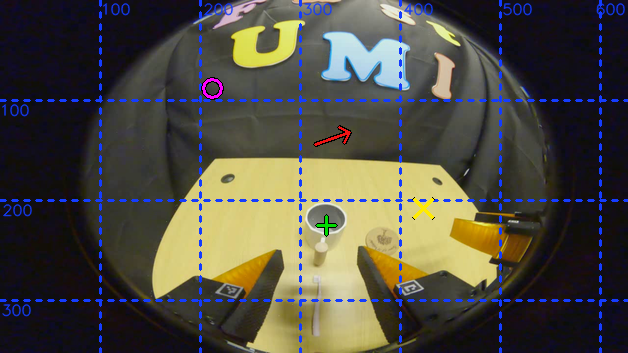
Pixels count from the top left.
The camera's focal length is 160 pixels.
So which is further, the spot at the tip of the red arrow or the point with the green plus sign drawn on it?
The spot at the tip of the red arrow.
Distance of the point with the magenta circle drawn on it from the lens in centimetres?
48.7 centimetres.
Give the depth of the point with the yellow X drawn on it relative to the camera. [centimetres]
42.6 centimetres.
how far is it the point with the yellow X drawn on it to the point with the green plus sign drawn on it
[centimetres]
33.8 centimetres.
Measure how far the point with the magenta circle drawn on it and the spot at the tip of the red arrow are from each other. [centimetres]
68.6 centimetres.
